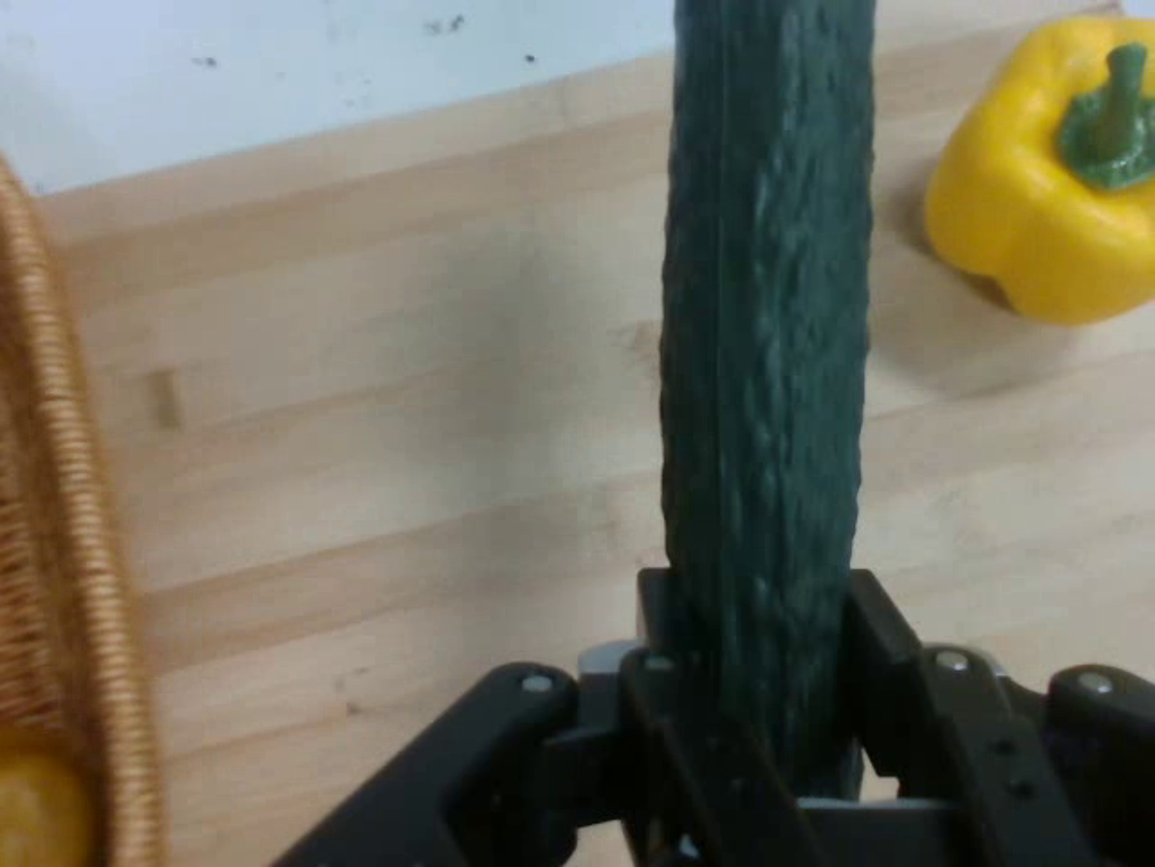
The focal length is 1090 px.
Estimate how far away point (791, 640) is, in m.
0.151
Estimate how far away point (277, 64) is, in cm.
36.9
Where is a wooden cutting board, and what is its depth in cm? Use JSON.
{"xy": [399, 416], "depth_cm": 33.8}
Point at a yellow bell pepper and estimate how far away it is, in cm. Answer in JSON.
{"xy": [1045, 172], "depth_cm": 28.0}
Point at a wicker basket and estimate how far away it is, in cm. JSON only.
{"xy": [56, 544], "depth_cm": 29.0}
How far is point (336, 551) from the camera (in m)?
0.328
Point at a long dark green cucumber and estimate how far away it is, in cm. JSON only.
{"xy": [767, 362], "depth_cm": 15.0}
